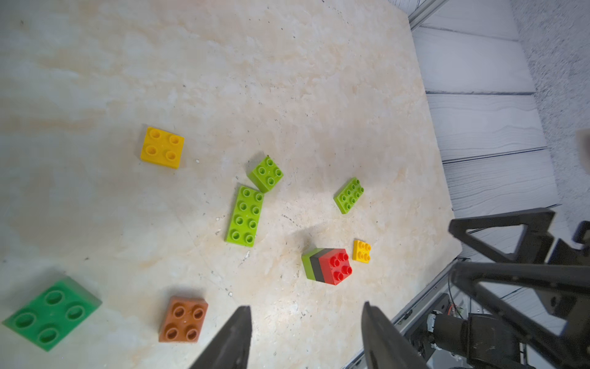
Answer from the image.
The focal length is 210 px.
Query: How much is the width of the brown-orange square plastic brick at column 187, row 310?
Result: ~3.2 cm
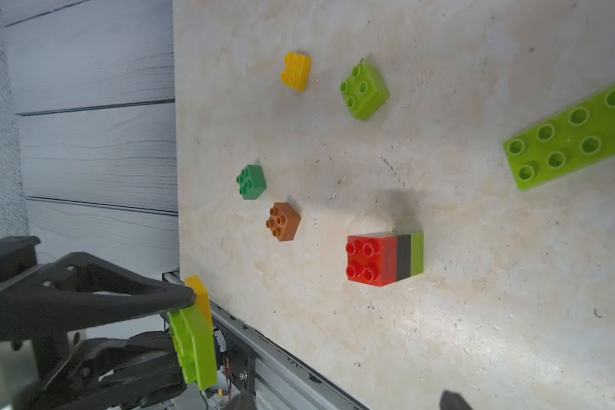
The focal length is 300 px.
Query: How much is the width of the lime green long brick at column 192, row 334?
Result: ~2.0 cm
